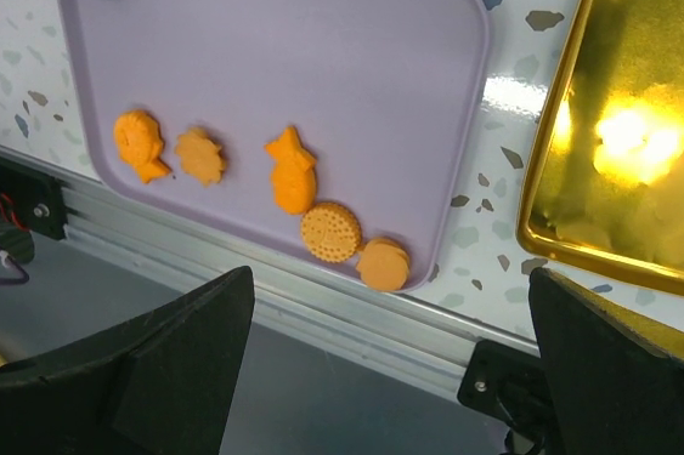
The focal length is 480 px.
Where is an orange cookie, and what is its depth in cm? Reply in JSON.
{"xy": [329, 225], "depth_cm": 35.2}
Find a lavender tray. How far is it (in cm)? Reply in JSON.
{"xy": [243, 35], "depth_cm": 31.5}
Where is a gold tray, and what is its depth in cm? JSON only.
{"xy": [648, 188], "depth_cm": 27.8}
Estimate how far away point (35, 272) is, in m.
0.530
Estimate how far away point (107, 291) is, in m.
0.501
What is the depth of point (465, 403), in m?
0.395
